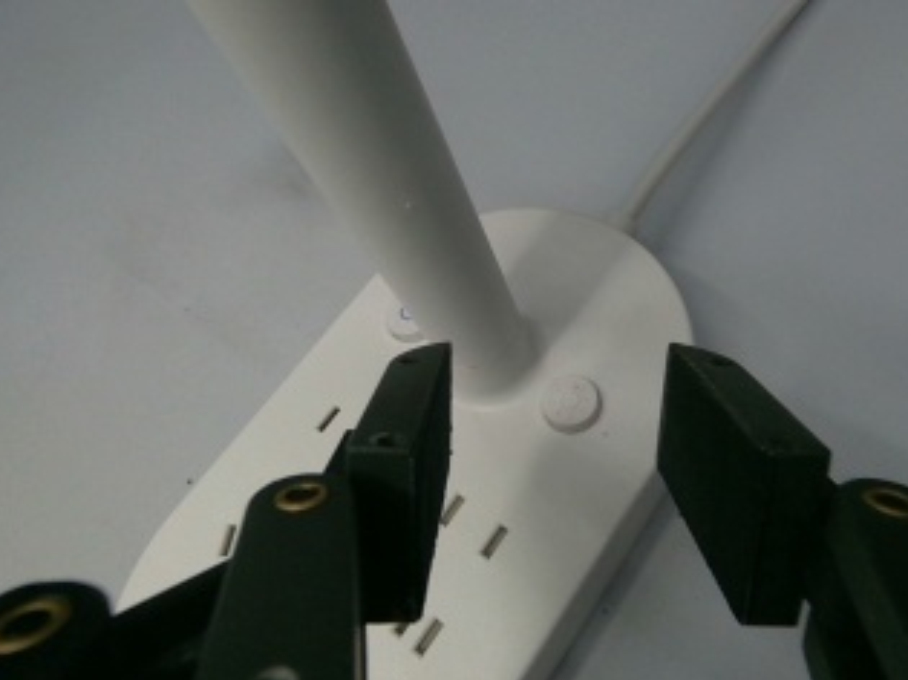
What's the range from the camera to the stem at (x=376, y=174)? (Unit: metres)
approximately 0.094 m
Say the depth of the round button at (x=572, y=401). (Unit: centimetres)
approximately 14.9 cm
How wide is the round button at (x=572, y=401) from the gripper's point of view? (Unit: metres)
approximately 0.014 m
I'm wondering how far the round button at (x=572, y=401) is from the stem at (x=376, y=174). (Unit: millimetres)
approximately 76 mm
